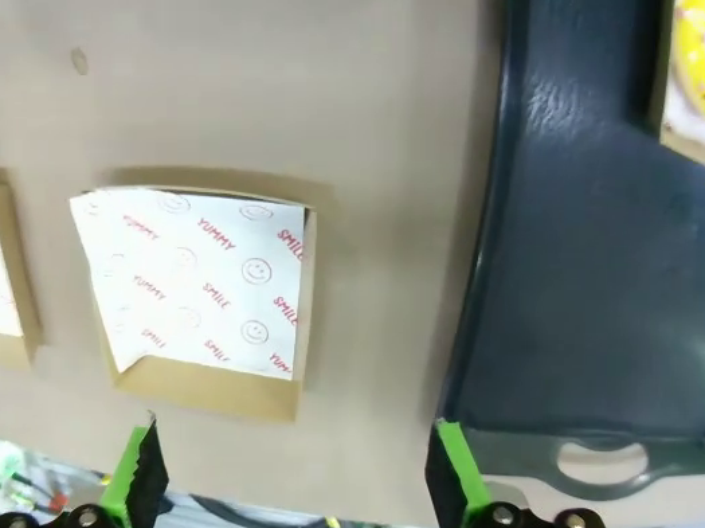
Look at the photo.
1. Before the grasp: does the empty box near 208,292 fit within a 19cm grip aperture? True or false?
true
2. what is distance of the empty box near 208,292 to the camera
Measured from the camera, the empty box near 208,292 is 29.7cm away.
